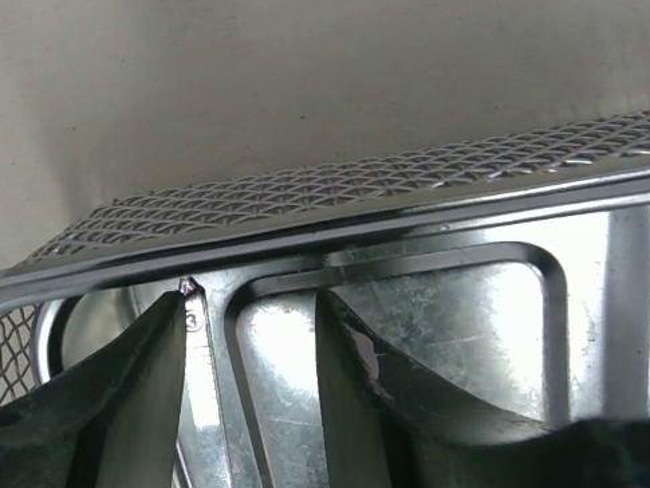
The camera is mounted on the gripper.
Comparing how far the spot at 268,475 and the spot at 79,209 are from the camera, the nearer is the spot at 79,209.
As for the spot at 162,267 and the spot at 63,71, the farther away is the spot at 63,71.
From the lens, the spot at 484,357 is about 0.177 m away.
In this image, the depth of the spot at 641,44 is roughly 0.150 m.
